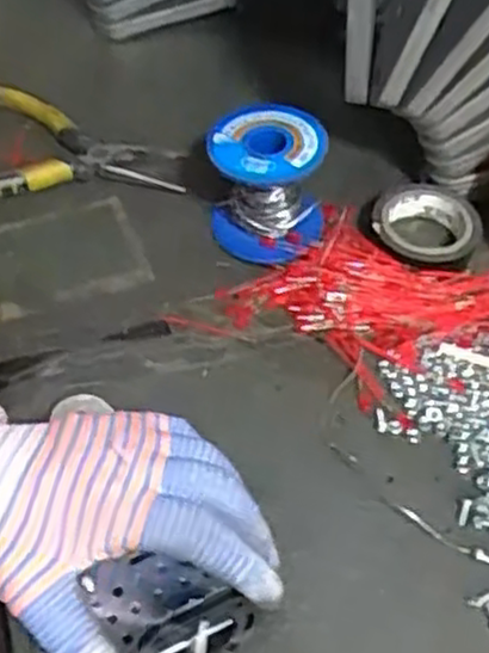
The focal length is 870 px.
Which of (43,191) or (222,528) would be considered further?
(43,191)

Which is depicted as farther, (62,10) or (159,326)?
(62,10)

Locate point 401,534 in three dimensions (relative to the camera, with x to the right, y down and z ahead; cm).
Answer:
(7.3, 9.6, 40.3)

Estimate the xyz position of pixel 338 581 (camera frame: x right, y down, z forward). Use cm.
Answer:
(4.2, 11.5, 38.8)

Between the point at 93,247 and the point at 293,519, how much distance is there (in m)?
0.198

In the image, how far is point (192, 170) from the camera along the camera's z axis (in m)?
0.525

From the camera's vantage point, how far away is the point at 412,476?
16.64 inches

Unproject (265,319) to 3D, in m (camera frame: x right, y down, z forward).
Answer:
(0.011, -0.004, 0.469)

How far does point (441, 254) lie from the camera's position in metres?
0.486

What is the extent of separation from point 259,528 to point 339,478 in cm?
7.4

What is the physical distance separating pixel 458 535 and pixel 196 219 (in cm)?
23.1

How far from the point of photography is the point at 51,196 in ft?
1.687

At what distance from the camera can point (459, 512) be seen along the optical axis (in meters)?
0.412

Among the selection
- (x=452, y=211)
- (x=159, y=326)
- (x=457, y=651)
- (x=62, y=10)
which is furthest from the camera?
(x=62, y=10)

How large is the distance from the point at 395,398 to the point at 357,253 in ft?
0.298

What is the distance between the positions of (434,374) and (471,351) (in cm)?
2.6

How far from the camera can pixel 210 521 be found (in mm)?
336

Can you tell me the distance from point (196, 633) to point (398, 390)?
0.166m

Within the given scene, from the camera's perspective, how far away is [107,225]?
0.504 meters

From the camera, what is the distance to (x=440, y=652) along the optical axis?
0.374 meters

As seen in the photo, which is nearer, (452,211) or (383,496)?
(383,496)

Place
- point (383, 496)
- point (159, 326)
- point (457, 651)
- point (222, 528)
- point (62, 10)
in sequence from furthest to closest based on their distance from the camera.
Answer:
1. point (62, 10)
2. point (159, 326)
3. point (383, 496)
4. point (457, 651)
5. point (222, 528)

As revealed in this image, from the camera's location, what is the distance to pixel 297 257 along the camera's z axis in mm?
490
